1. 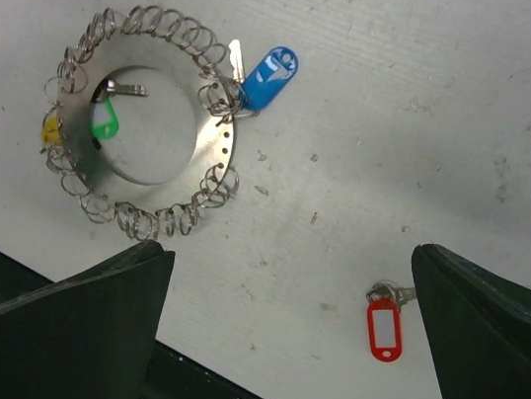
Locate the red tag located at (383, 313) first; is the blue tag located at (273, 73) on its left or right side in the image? Left
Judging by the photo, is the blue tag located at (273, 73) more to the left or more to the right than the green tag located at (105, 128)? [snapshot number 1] Right
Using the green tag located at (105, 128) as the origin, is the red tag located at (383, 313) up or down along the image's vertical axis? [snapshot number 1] Down
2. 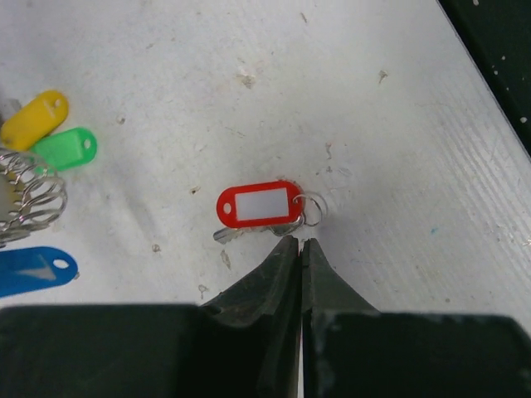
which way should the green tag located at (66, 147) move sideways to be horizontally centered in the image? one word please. Right
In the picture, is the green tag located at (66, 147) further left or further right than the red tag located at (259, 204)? Left
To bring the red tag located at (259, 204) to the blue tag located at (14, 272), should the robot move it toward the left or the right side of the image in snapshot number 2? Left
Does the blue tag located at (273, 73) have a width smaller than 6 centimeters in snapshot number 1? Yes
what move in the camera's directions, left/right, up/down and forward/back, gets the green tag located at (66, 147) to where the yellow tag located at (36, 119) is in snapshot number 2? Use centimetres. Left by 2.0 centimeters, then up by 1.7 centimeters, then forward by 0.2 centimeters
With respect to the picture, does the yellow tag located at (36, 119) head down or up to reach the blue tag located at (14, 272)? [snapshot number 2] Down
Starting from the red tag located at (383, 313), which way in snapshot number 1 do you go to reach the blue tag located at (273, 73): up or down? Up
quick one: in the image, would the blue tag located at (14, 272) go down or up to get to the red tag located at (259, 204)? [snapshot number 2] Up
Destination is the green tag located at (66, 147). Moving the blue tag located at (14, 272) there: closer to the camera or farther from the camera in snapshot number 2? Farther
